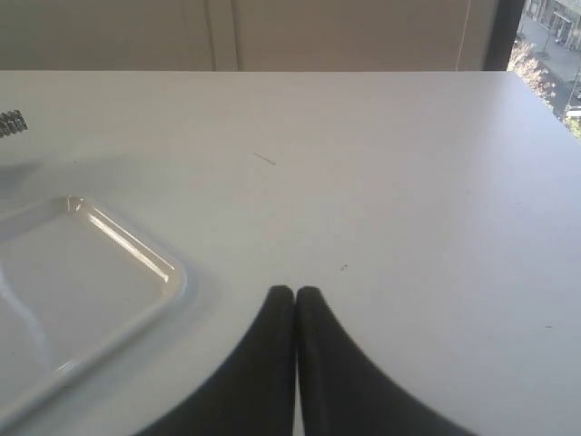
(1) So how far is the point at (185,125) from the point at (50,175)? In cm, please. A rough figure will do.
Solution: 16 centimeters
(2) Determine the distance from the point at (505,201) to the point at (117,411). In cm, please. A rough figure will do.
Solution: 35 centimeters
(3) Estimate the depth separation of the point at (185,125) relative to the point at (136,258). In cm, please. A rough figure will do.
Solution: 20 centimeters
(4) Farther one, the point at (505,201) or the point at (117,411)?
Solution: the point at (505,201)
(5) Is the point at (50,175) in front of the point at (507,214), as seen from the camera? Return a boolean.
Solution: false
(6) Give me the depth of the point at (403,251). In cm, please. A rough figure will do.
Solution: 35 centimeters
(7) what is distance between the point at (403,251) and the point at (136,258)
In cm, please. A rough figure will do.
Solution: 21 centimeters
